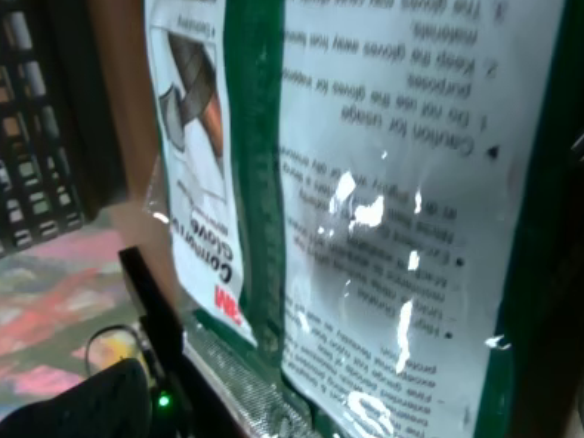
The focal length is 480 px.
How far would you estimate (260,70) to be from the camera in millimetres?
99

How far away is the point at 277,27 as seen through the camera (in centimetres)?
9.1

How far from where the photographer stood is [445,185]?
2.71 inches

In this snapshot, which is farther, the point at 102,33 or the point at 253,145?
the point at 102,33

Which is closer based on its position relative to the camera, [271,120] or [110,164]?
[271,120]

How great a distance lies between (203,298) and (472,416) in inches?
4.04

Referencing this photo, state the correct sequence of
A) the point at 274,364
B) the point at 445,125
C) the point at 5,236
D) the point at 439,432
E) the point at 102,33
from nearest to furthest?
the point at 445,125
the point at 439,432
the point at 274,364
the point at 102,33
the point at 5,236

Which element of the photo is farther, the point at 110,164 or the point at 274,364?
the point at 110,164

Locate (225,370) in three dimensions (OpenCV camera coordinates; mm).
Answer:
(-24, 56, 180)

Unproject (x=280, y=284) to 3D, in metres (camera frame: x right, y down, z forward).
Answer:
(-0.002, 0.016, 0.116)

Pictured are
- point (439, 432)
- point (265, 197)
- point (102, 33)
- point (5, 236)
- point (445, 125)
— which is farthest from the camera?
point (5, 236)

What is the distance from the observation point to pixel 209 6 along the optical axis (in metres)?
0.11

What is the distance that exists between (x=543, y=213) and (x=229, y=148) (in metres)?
0.08

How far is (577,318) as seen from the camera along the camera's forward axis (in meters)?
0.09

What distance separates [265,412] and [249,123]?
100mm

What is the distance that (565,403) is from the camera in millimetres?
93

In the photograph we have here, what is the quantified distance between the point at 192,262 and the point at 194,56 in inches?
2.64

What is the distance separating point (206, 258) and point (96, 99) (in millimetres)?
346

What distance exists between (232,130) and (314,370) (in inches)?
2.34

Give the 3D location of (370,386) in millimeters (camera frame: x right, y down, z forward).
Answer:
(16, 35, 98)

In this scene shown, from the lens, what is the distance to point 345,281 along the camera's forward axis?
94mm

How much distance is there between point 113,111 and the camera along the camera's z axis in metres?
0.45

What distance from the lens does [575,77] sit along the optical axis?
2.12 inches
